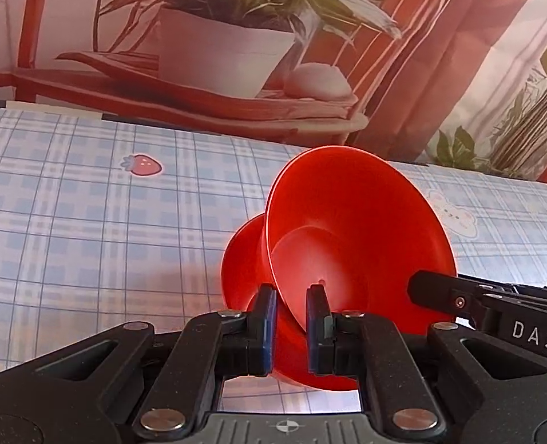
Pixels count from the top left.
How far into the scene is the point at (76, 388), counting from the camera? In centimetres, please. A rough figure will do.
The camera is 7 cm from the point at (76, 388).
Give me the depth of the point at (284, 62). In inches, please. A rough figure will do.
The depth is 17 in.
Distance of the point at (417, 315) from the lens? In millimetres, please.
It's roughly 207 mm from the lens.
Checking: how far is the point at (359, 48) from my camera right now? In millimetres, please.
Depth: 447 mm.
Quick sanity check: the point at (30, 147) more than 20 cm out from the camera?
yep
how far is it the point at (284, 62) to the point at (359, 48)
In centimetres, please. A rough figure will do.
roughly 9 cm
